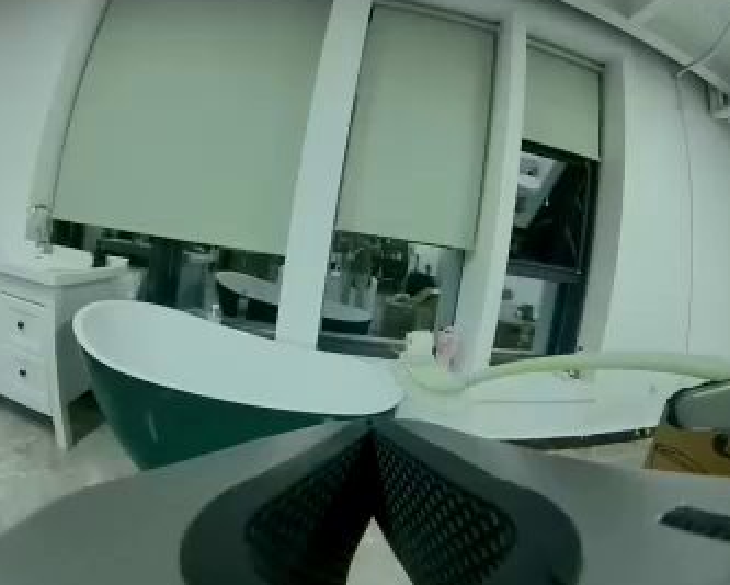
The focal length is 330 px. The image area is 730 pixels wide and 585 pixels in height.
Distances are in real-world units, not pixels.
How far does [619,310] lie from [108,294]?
2.78m

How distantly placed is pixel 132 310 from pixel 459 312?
1694mm

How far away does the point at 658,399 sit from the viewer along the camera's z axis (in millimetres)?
1838

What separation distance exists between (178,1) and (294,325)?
6.728 ft

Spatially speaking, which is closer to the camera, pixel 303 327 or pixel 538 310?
pixel 303 327

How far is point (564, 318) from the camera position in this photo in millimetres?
2041

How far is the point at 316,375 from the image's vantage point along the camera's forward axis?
1.55 meters

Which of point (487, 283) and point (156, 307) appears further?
point (487, 283)

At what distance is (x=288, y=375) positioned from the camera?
1.54 metres

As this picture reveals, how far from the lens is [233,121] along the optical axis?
5.054 ft

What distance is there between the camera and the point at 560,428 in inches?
69.84

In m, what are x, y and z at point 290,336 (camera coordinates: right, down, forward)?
(-0.364, 0.218, 1.611)

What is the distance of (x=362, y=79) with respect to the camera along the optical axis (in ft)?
5.14

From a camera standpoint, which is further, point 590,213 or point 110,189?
point 590,213

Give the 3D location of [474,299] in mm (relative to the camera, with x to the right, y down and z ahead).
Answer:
(595, 43, 1752)

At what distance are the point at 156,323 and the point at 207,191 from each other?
0.71 m

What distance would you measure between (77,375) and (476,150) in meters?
2.38

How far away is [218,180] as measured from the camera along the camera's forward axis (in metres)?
1.58

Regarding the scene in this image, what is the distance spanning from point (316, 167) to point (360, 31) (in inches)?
31.01

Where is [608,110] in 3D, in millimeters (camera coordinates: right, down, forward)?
(1595, -1151, 1649)

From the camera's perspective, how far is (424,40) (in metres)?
1.55
